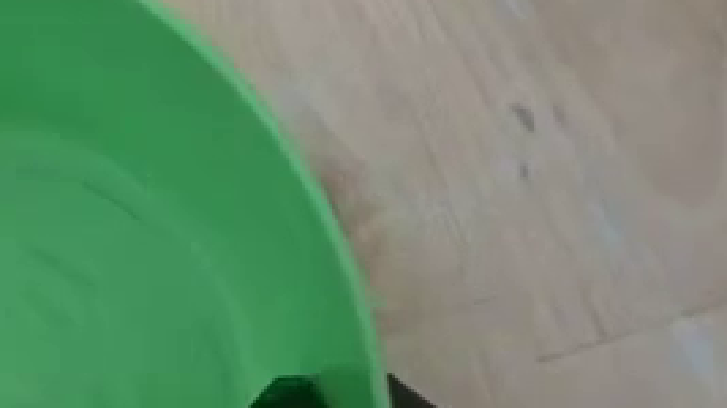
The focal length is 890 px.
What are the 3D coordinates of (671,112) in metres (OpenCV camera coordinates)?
(0.045, -0.013, 0.139)

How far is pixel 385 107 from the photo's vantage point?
0.137 metres

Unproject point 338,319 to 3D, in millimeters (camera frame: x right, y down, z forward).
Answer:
(-3, 12, 91)

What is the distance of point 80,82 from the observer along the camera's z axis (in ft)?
0.363

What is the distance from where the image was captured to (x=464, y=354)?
0.432 feet

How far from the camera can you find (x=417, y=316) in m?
0.132

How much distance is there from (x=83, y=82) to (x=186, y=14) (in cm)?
3.3

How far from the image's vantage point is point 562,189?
136 millimetres

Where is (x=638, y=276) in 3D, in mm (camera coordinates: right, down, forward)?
(39, 11, 135)

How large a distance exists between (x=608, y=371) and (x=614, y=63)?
4.6 centimetres

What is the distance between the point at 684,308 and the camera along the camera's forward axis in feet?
0.440

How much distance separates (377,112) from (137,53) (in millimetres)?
46

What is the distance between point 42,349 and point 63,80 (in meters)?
0.039

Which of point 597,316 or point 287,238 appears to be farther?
point 597,316

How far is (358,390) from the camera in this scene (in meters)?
0.089

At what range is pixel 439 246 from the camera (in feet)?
0.440

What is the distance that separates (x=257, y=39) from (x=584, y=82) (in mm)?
50

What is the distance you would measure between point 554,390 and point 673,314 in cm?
2.0

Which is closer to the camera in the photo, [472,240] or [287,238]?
[287,238]

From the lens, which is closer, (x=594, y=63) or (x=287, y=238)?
(x=287, y=238)

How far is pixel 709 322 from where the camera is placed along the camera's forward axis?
13.4 centimetres
